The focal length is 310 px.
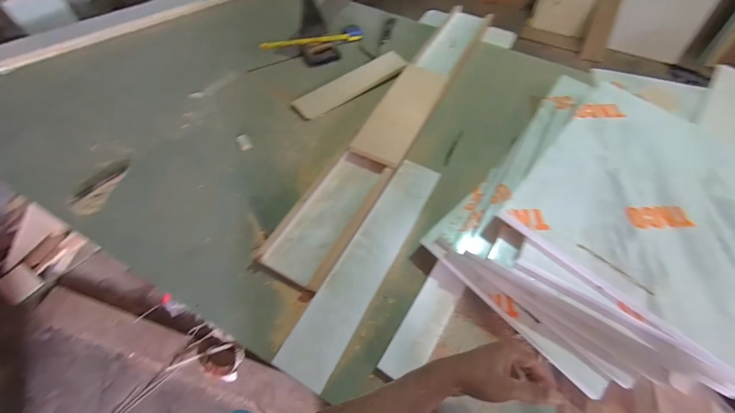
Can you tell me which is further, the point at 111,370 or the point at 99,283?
the point at 99,283

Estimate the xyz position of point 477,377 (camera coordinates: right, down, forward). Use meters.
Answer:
(0.135, 0.209, 0.383)

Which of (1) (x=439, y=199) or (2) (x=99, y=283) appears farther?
(2) (x=99, y=283)

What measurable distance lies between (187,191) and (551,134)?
35.07 inches

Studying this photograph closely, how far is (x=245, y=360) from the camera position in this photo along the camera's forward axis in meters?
1.295

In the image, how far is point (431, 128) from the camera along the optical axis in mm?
988

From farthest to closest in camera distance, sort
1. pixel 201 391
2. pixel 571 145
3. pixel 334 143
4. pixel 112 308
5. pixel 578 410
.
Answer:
pixel 112 308, pixel 201 391, pixel 334 143, pixel 571 145, pixel 578 410

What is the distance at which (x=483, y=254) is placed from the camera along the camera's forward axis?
59.6cm

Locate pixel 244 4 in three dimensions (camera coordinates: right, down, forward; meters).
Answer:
(-0.540, -0.885, 1.370)

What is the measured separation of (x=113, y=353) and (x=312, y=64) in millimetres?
1499

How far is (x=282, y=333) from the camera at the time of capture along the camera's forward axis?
2.006ft

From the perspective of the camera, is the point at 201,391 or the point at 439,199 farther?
the point at 201,391

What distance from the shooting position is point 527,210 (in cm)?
56.2

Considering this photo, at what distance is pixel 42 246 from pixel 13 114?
1028 mm

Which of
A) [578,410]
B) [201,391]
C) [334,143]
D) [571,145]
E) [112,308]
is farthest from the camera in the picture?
[112,308]

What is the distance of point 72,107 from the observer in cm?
106.4

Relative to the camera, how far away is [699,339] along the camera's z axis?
18.51 inches

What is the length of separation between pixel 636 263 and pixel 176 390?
1.592 metres

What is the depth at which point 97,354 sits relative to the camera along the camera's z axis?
137.2 centimetres

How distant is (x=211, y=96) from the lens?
0.964 m

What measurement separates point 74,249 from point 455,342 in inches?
71.83

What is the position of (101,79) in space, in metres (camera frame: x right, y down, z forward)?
(-0.977, -0.466, 1.152)

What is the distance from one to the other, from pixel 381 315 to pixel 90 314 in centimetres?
158.3
